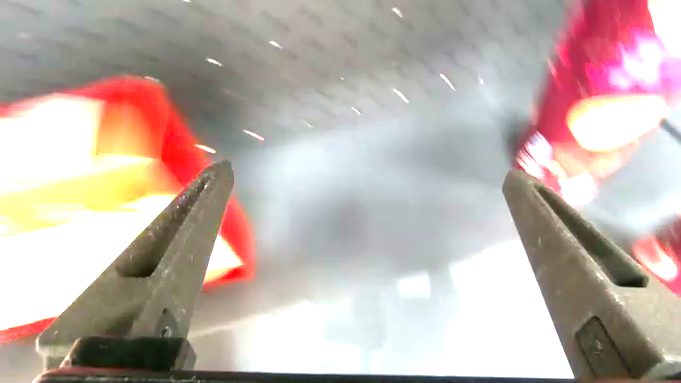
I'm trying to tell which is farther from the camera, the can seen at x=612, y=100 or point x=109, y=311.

the can seen at x=612, y=100

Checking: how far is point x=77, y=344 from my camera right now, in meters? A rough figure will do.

0.06 m

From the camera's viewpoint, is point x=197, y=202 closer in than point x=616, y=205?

yes

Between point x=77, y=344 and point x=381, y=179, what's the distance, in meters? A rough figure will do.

0.26 m

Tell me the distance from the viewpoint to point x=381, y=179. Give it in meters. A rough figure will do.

0.30 m

